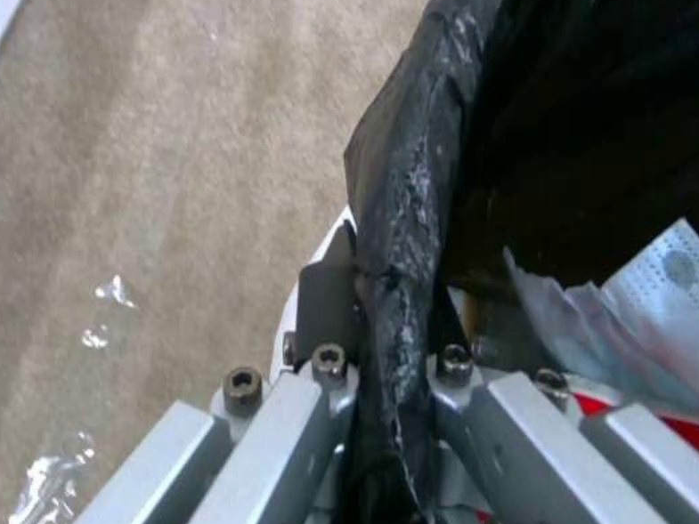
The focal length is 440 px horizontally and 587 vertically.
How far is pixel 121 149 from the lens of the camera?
517mm

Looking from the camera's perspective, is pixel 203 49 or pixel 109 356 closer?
pixel 109 356

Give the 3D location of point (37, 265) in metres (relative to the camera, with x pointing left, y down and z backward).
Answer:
(0.336, 0.003, -0.445)

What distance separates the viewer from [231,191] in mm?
545

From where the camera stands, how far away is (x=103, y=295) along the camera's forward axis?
17.97 inches

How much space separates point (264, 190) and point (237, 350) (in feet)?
0.54

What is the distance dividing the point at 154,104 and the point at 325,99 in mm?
239

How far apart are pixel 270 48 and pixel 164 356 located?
37.6cm

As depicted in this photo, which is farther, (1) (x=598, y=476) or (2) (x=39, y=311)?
(2) (x=39, y=311)

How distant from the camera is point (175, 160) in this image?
535 millimetres

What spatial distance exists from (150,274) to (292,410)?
0.45 meters

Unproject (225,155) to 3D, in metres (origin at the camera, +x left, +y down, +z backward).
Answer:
(0.163, -0.105, -0.560)

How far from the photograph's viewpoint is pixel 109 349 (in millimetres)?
441

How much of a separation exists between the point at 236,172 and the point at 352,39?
0.912ft

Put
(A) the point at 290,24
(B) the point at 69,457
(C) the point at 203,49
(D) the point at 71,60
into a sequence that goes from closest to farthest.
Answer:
(B) the point at 69,457 → (D) the point at 71,60 → (C) the point at 203,49 → (A) the point at 290,24

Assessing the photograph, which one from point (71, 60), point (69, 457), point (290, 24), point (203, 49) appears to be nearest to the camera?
point (69, 457)

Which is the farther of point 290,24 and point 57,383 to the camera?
point 290,24

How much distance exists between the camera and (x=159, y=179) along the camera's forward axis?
1.706ft

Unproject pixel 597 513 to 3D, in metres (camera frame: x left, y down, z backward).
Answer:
(-0.036, 0.028, -0.066)

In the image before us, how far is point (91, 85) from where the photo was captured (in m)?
0.53

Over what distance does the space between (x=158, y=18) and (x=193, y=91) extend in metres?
0.11

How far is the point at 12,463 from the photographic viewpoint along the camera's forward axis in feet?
1.26

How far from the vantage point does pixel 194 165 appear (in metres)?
0.54
